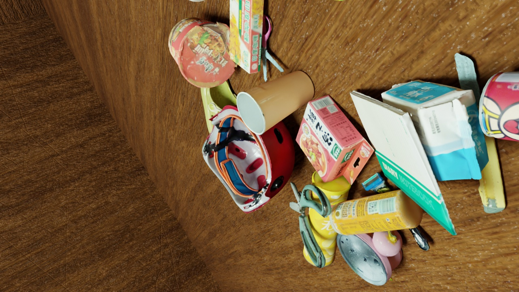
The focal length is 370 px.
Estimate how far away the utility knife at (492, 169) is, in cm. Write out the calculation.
Edges: (467, 56), (495, 212)
Real size across the line of sight: about 18.6 cm
Apparent size = sqrt((495 - 467)^2 + (212 - 56)^2) = 158 px
Depth = focal length * real size / apparent size = 370 * 18.6 / 158 = 43.6 cm
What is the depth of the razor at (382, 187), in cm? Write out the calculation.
Edges: (369, 177), (426, 250)
Real size across the line of sight: about 15.0 cm
Apparent size = sqrt((426 - 369)^2 + (250 - 177)^2) = 93 px
Depth = focal length * real size / apparent size = 370 * 15.0 / 93 = 59.7 cm
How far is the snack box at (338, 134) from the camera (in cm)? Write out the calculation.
Edges: (305, 110), (358, 175)
Real size across the line of sight: about 14.3 cm
Apparent size = sqrt((358 - 305)^2 + (175 - 110)^2) = 84 px
Depth = focal length * real size / apparent size = 370 * 14.3 / 84 = 63.0 cm
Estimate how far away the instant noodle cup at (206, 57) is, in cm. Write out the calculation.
Edges: (201, 19), (201, 87)
Real size across the line of sight: about 14.6 cm
Apparent size = 87 - 19 = 68 px
Depth = focal length * real size / apparent size = 370 * 14.6 / 68 = 79.4 cm
